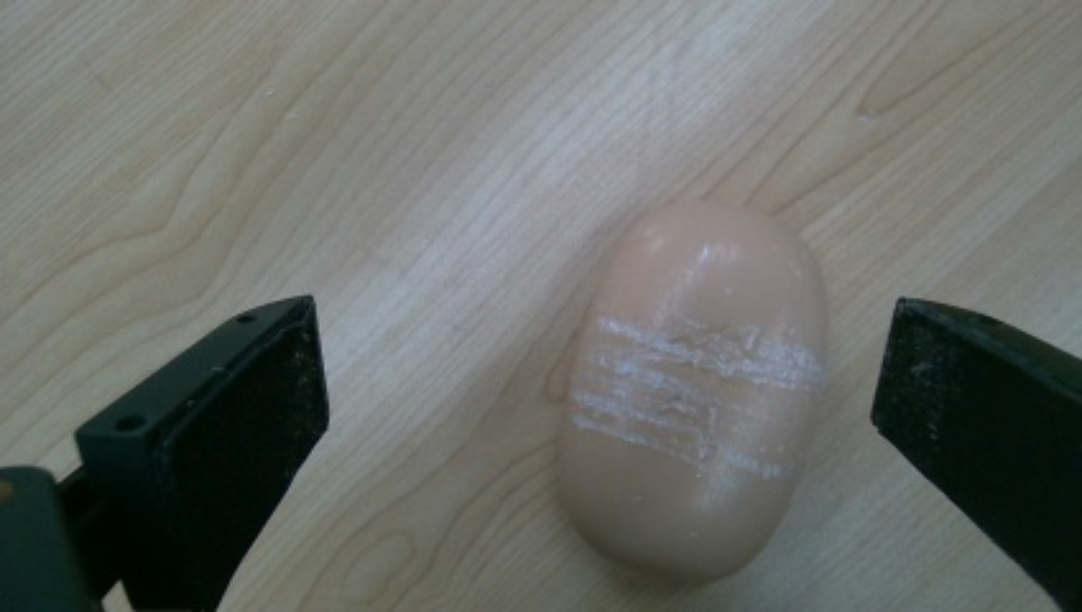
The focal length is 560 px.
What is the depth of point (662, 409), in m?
0.127
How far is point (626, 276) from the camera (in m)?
0.134
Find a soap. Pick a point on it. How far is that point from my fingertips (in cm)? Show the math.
Where the fingertips would meet: pixel (590, 316), depth ≈ 11.2 cm
Soap: pixel (697, 376), depth ≈ 12.7 cm
Forward = object depth − fingertip depth = 12.7 − 11.2 = 1.5 cm
Right of the fingertips ≈ 2.6 cm
Down from the fingertips ≈ 1.4 cm
Straight-line distance = √(forward² + right² + down²) = √(1.5² + 2.6² + 1.4²) = 3.3 cm
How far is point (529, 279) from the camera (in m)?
0.158
